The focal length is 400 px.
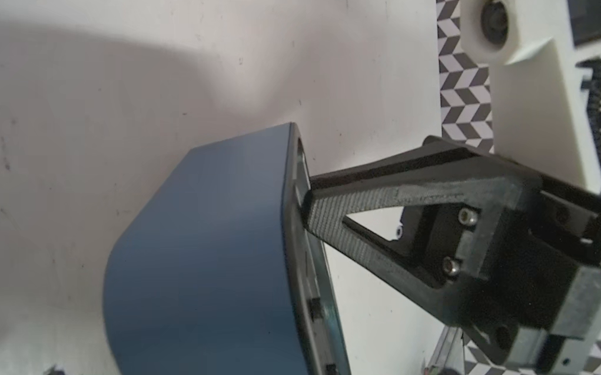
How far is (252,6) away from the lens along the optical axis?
8.36 inches

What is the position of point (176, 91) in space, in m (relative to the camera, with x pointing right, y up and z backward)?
(-0.052, 0.038, -0.159)

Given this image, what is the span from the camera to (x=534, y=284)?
0.171 meters

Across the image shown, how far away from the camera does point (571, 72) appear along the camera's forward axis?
0.557 ft

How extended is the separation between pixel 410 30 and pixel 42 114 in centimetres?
53.9

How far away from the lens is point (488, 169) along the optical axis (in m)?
0.166

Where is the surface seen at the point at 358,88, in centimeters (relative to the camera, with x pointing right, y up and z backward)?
(4.8, 8.4, -36.6)

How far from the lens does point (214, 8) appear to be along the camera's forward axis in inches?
7.15

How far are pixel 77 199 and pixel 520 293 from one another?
0.544 feet

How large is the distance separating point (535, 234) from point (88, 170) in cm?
16.5

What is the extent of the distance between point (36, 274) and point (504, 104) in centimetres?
19.5

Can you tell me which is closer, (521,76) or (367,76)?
(521,76)

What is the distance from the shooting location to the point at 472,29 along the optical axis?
187mm

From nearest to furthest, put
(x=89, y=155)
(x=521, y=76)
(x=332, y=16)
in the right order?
(x=89, y=155), (x=521, y=76), (x=332, y=16)

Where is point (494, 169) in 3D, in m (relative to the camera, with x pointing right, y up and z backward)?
(0.068, 0.008, -0.165)

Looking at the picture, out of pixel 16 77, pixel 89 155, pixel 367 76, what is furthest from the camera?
pixel 367 76

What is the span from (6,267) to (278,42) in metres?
0.187

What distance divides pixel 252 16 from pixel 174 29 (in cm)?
6.7

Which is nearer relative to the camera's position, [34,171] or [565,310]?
[34,171]

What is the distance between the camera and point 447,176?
164 mm

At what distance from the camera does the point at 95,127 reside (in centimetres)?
12.4

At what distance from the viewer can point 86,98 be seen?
12.0 cm

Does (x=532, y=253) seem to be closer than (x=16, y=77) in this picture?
No
